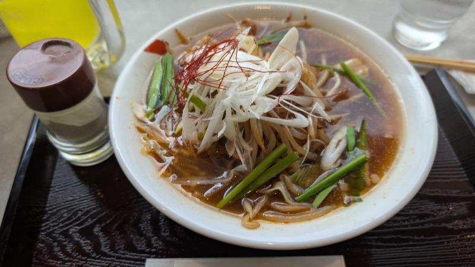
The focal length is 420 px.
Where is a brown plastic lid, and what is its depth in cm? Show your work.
Pixel: (51, 75)
Opposite edges: (6, 73), (94, 76)
Apparent size = sqrt((94 - 6)**2 + (76 - 73)**2) = 88 px
Real size ~ 5.4 cm
Depth = focal length * real size / apparent size = 420 * 5.4 / 88 = 25.8 cm
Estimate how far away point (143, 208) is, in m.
0.280
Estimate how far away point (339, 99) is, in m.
0.310
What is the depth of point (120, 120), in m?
0.277
